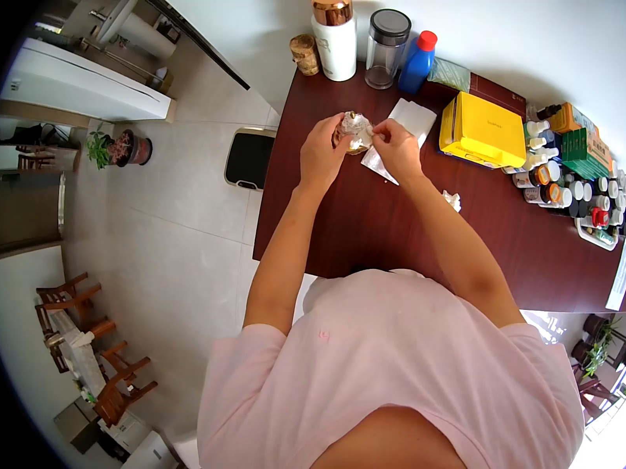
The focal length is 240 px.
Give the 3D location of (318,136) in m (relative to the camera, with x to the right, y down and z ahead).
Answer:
(0.006, -0.155, 0.362)

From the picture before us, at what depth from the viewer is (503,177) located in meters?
0.411

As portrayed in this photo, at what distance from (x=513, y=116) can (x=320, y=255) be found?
1.600 ft

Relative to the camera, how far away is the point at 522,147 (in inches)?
11.31

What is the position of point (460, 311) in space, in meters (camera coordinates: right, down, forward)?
(0.166, 0.092, 0.229)

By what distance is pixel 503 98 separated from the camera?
330 mm

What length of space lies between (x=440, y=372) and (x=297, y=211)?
282 millimetres

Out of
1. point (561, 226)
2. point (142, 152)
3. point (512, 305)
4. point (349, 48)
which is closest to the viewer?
point (512, 305)

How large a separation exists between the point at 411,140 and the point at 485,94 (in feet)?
0.779

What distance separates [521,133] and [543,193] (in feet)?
0.515

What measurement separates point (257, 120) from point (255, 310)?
1.208m

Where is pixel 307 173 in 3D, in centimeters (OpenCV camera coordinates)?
(-0.9, -9.6, 36.9)

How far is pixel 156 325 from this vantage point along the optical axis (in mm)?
1560

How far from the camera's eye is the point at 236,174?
0.888 metres

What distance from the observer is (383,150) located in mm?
355

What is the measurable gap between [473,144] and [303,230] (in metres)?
0.312

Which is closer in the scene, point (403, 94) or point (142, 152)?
point (403, 94)

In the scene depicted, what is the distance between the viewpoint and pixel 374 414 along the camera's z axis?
0.442ft

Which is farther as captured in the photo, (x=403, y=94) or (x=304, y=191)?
(x=403, y=94)

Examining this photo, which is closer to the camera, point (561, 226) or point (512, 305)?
point (512, 305)

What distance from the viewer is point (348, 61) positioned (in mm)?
379

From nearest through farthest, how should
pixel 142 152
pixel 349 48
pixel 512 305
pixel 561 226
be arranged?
pixel 512 305
pixel 349 48
pixel 561 226
pixel 142 152

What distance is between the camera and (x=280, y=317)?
12.45 inches
